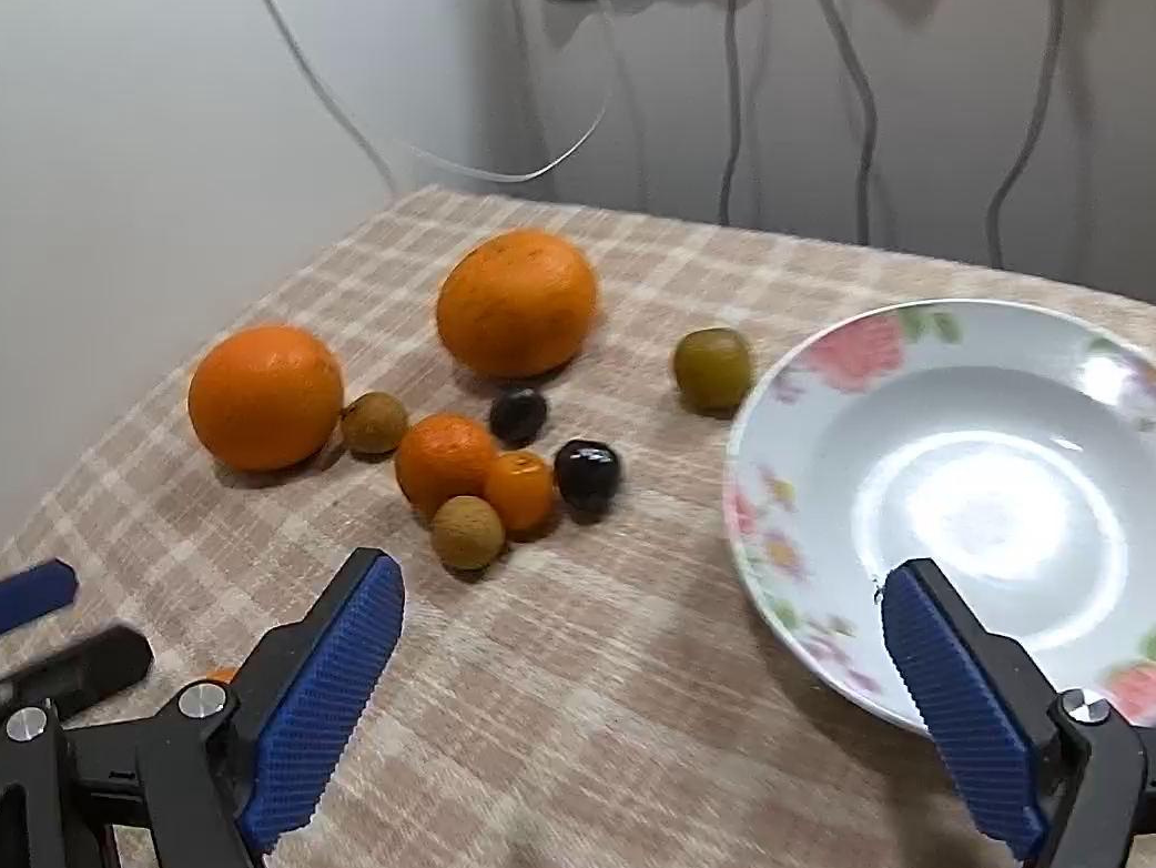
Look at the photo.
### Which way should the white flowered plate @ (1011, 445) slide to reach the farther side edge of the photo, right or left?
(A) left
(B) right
A

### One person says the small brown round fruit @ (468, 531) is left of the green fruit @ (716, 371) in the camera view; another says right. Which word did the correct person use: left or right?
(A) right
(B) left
B

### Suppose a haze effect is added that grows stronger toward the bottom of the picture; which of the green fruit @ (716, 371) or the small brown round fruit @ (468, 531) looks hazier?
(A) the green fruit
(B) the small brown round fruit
B

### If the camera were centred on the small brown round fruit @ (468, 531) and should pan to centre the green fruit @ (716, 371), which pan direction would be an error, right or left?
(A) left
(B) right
A

